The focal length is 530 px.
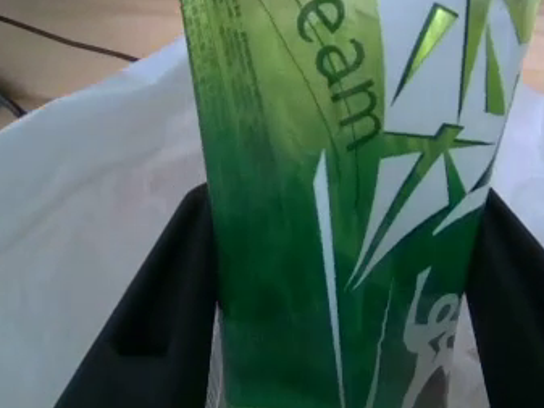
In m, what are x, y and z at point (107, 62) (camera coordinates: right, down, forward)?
(-0.129, -0.112, 0.430)

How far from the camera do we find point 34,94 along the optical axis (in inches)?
18.14

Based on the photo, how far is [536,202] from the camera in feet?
0.61

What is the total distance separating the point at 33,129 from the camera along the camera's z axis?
11.5 centimetres

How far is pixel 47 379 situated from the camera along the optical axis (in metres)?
0.13

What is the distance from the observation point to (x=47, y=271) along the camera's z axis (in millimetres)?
125

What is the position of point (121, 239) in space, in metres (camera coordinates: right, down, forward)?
(-0.041, 0.010, 0.149)

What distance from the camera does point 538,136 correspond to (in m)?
0.19

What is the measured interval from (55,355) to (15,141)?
54 mm

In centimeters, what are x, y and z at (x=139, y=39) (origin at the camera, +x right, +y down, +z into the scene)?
(-9.9, -12.4, 41.1)

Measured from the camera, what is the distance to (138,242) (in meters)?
0.15

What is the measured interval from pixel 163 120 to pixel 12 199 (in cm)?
4.6

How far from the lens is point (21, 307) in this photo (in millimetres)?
118

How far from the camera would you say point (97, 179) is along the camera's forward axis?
134 mm

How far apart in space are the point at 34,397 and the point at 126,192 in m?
0.05
